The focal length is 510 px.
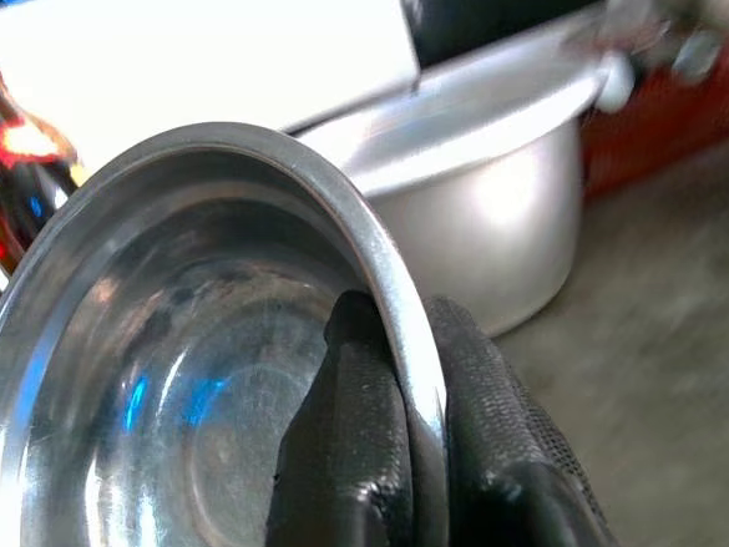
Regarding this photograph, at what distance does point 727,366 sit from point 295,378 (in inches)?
8.04

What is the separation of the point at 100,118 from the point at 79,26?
0.086 m

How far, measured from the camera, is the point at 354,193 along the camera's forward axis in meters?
0.079

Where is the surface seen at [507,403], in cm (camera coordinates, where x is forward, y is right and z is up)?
(6.3, 1.8, -1.6)

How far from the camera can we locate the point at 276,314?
140 millimetres

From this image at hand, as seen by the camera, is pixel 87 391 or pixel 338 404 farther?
pixel 87 391

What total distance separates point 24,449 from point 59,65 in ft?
1.561

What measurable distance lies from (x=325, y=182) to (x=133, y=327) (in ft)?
0.325

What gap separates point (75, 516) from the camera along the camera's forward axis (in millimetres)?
142

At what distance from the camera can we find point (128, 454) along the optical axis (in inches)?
5.88

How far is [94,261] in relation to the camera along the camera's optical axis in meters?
0.141

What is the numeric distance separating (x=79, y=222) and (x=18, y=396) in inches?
2.09

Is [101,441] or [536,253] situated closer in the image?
[101,441]

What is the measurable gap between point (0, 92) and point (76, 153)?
61 millimetres

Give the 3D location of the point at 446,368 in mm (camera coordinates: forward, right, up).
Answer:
(69, 11, -13)

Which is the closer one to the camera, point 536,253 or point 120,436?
point 120,436

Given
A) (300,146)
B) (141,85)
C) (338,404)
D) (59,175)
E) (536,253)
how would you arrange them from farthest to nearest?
(141,85) → (59,175) → (536,253) → (300,146) → (338,404)

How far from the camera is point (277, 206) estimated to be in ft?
0.403

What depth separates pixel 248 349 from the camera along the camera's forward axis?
14.3 cm

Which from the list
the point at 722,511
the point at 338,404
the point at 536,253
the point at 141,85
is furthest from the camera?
the point at 141,85

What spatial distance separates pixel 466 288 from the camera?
26.2 cm

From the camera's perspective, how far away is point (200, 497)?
14.0 centimetres

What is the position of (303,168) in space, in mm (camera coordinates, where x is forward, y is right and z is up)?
(85, -10, 18)
